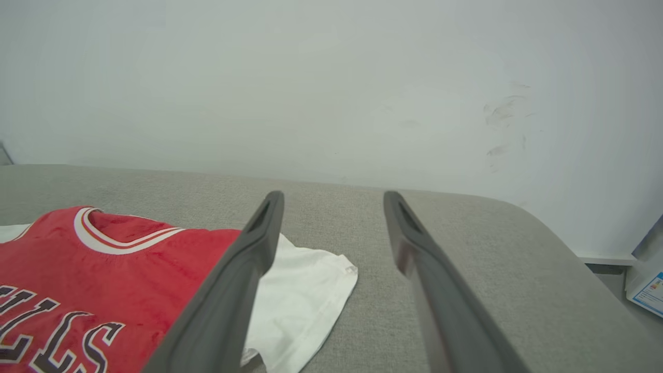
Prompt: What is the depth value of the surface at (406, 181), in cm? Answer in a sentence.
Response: It's about 63.6 cm away.

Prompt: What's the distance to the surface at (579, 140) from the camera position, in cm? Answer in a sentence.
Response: It's roughly 54.7 cm from the lens.

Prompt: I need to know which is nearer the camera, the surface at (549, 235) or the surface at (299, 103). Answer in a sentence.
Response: The surface at (549, 235) is the nearer one.

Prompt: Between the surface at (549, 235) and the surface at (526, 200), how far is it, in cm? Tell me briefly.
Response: Around 30.7 cm.

